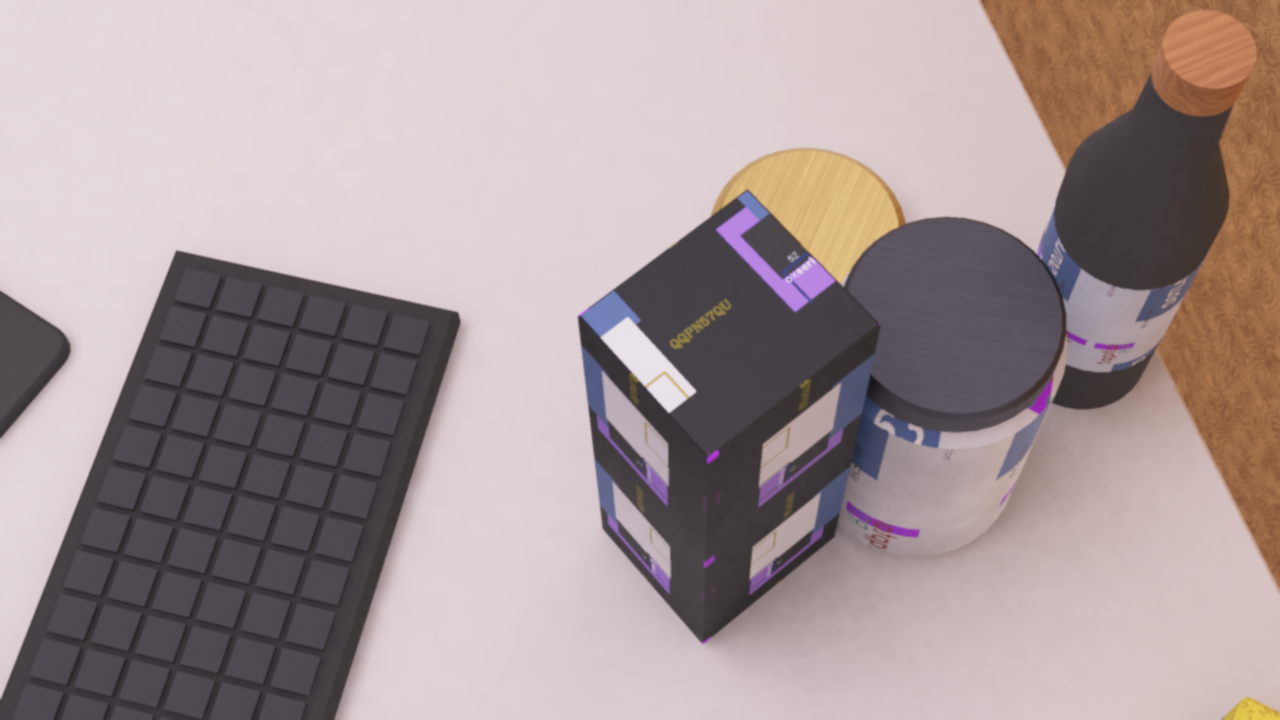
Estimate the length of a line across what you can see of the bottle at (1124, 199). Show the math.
Physical span: about 5.8 cm
Endpoints: (1066, 169), (1210, 245)
Span in the image = sqrt((1210 - 1066)^2 + (245 - 169)^2) = 163 px
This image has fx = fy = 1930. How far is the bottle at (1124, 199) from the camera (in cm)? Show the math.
Distance from the camera = focal length * physical span / span in the image = 1930 * 5.8 / 163 = 68.7 cm
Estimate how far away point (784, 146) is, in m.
0.879
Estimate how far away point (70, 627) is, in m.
0.775
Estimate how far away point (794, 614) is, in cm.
78.9
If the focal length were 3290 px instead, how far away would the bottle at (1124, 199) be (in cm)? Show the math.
Distance from the camera = focal length * physical span / span in the image = 3290 * 5.8 / 163 = 117.1 cm
